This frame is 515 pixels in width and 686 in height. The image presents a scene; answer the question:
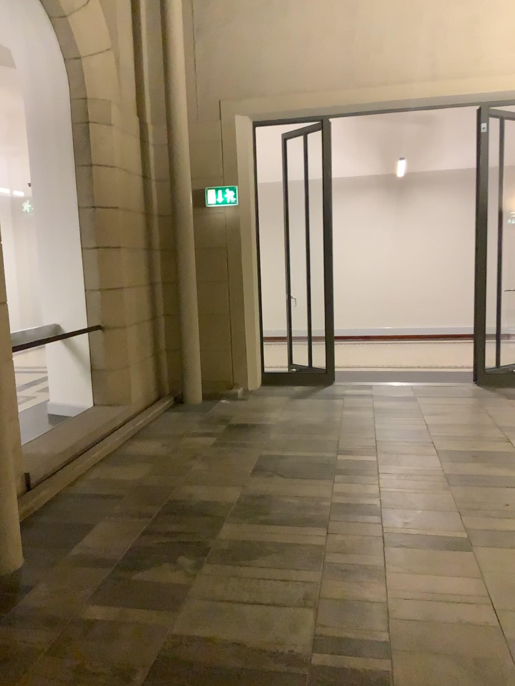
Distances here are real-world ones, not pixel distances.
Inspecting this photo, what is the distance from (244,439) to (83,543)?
1982 millimetres

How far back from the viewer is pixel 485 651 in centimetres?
220

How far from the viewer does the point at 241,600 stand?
2.57 meters

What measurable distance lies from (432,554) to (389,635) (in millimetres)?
693

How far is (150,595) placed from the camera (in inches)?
104

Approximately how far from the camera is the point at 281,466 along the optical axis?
13.8 ft

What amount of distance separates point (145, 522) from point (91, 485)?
77cm

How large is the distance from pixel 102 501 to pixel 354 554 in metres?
1.67

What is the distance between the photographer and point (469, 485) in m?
3.73

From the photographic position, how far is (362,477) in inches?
155

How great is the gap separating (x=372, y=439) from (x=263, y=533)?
1.79 metres

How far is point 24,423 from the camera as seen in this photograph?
13.5 ft

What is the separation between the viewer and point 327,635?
2322 mm

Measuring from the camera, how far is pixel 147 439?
4.99m

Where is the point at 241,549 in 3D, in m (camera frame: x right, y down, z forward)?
(-0.08, 1.13, 3.02)

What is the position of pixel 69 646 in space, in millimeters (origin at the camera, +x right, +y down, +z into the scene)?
(-753, 1254, 2307)

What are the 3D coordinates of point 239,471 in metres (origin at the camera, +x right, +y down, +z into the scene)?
(-0.13, 0.99, 4.14)
